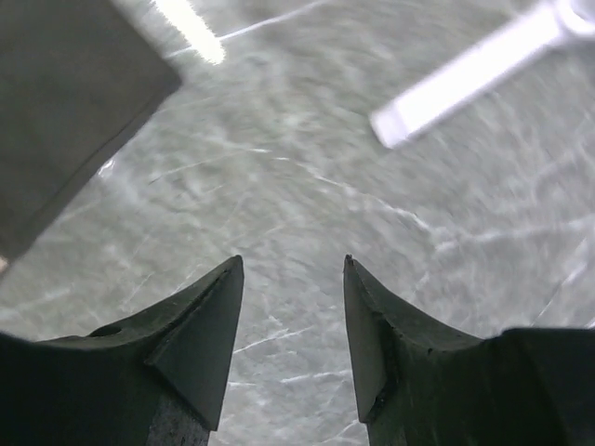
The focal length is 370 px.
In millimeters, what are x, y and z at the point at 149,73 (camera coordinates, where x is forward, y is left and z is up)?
(249, 107, 101)

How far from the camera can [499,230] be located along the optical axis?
324 mm

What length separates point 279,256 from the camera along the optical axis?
0.294m

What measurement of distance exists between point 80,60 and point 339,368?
311 millimetres

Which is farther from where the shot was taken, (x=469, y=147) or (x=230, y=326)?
(x=469, y=147)

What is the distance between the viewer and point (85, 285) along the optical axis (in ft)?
0.893

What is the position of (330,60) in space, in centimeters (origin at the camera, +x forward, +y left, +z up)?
(26.8, -1.9, 11.8)

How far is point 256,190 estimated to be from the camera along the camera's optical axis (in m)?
0.279

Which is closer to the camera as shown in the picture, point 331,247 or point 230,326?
point 230,326

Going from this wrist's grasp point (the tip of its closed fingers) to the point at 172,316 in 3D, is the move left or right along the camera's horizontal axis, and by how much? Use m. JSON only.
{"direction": "left", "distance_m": 0.026}

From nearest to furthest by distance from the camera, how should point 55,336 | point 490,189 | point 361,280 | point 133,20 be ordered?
point 361,280 → point 133,20 → point 55,336 → point 490,189

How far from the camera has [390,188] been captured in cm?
29.8

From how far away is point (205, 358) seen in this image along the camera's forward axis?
0.096 meters

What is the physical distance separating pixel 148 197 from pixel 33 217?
7.9 centimetres

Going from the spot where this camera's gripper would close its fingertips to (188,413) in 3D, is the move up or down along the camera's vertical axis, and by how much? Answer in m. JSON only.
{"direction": "down", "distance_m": 0.025}

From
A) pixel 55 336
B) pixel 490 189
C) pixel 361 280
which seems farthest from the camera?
pixel 490 189

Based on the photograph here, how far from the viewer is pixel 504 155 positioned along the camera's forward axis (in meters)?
0.309

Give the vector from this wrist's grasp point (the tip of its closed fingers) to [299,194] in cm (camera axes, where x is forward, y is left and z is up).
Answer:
(13.7, -0.2, 3.9)

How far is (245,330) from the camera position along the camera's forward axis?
0.302 metres

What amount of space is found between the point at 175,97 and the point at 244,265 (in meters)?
0.134

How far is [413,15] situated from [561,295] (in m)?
0.295

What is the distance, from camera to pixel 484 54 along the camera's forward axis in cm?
26.8

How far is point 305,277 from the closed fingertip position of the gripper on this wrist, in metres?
0.154

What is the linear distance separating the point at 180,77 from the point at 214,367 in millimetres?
215

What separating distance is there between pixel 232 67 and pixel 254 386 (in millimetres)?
259

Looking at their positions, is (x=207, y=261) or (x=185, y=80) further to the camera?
(x=207, y=261)

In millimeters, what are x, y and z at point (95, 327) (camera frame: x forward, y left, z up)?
(280, 162, -82)
